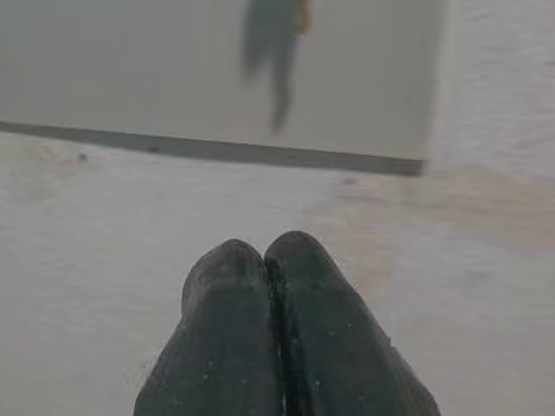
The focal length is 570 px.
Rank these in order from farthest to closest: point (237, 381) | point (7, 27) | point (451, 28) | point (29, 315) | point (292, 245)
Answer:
point (29, 315) > point (7, 27) > point (451, 28) > point (292, 245) > point (237, 381)

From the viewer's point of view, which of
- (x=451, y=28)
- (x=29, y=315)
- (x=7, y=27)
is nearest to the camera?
(x=451, y=28)

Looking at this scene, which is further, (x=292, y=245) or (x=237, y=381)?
(x=292, y=245)

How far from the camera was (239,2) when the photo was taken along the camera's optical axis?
0.271 metres

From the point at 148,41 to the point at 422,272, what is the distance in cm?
18.4

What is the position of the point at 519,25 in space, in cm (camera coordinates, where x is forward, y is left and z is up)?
(24.3, -9.7, 7.4)

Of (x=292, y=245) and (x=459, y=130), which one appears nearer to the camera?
(x=292, y=245)

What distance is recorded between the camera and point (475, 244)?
10.92 inches

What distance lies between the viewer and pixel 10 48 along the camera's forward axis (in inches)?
12.86

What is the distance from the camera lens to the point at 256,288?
0.252 ft

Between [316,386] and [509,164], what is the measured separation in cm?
22.4

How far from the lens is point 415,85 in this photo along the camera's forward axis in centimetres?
26.1

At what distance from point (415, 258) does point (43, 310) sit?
26.4 cm

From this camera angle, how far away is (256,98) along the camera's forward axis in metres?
0.285

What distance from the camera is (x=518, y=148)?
0.258 metres

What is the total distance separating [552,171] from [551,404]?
11.8 centimetres

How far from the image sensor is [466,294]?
28.6 cm

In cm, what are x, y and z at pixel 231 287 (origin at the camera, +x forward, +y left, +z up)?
(7.6, 0.6, -1.1)

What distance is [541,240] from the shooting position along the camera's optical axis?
10.54 inches

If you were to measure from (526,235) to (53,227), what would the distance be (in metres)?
0.279

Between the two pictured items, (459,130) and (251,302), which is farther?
(459,130)

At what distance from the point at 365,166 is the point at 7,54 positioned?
0.223m

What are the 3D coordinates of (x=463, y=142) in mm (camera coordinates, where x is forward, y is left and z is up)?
(263, -82, 29)
